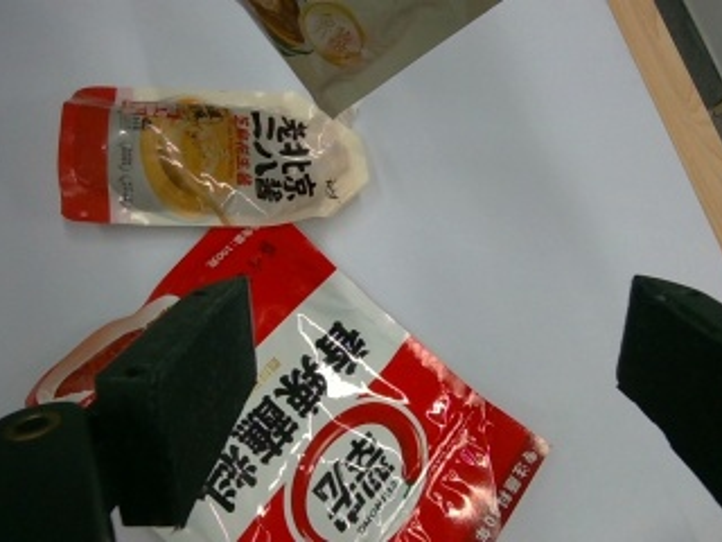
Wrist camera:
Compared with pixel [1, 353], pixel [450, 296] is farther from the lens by 2.3 inches.
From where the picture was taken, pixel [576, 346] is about 12.3 inches away.
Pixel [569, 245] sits 13.1 inches from the camera.
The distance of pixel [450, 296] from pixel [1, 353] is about 9.2 inches.
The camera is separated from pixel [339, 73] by 8.4 inches.
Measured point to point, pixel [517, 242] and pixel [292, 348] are 6.6 inches apart.
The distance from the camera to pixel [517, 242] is 12.8 inches.
